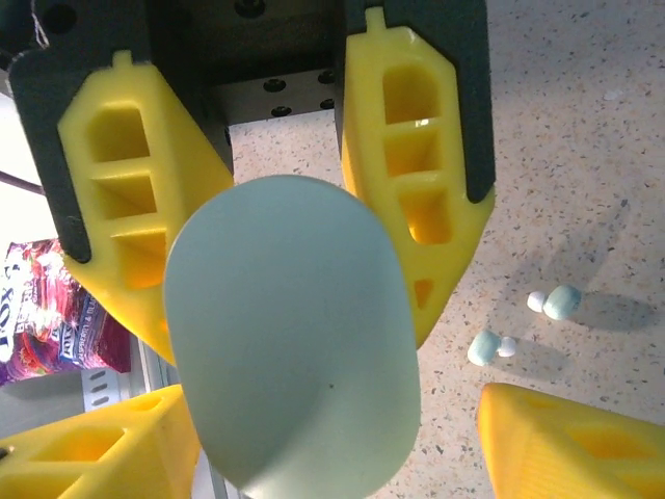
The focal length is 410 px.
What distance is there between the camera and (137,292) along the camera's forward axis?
3.05 inches

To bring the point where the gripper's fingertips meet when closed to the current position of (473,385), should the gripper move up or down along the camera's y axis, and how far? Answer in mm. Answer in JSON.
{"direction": "down", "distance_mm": 45}

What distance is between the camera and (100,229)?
7.6 cm

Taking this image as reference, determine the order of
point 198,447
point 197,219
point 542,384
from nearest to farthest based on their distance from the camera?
point 197,219, point 198,447, point 542,384

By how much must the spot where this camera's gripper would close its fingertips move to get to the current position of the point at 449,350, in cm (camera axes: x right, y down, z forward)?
(7.1, 2.7, 16.2)

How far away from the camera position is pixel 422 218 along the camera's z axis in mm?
87

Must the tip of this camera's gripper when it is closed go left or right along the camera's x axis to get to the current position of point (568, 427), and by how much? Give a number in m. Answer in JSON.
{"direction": "right", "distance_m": 0.039}

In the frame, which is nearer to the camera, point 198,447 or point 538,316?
point 198,447

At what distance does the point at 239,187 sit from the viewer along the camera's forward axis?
0.219 ft

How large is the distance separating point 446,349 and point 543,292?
0.07 m

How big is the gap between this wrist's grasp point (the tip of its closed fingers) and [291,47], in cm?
8.7

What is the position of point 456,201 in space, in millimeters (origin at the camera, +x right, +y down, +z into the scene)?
(23, -10, 77)

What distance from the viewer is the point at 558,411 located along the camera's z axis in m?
0.07

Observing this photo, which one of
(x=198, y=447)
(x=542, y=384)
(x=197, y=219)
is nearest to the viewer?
(x=197, y=219)

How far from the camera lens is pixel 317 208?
0.223ft

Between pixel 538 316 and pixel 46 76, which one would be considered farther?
pixel 538 316

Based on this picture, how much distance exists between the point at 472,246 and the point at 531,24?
286mm

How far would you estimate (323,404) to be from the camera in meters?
0.07

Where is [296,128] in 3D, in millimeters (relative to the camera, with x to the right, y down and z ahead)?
(-31, -102, 333)

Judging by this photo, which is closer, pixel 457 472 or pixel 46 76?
pixel 46 76

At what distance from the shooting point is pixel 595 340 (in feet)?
0.76

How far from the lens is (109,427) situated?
7.1 centimetres

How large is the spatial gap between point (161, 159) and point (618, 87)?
0.29 m

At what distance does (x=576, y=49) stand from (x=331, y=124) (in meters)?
0.18

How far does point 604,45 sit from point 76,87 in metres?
0.32

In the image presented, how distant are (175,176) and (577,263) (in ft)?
0.80

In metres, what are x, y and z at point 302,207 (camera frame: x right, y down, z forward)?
(-0.005, -0.008, 0.068)
